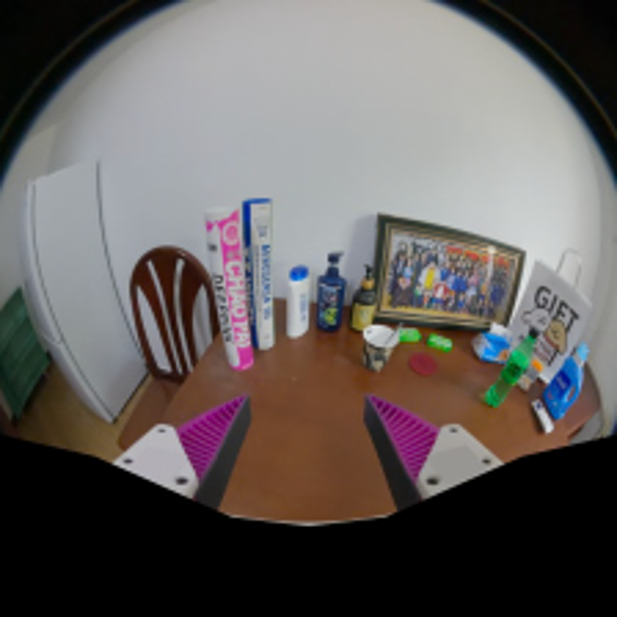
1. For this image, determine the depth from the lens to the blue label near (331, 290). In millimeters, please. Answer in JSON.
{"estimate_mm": 670}
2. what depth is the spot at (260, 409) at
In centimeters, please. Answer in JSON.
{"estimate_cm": 49.7}
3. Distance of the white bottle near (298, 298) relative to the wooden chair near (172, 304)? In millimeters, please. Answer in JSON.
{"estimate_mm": 526}
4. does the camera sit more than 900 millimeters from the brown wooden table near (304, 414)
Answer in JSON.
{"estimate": false}
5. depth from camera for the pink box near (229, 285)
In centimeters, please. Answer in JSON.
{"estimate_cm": 46.9}
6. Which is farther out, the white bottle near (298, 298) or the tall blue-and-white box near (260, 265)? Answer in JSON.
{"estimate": "white bottle"}
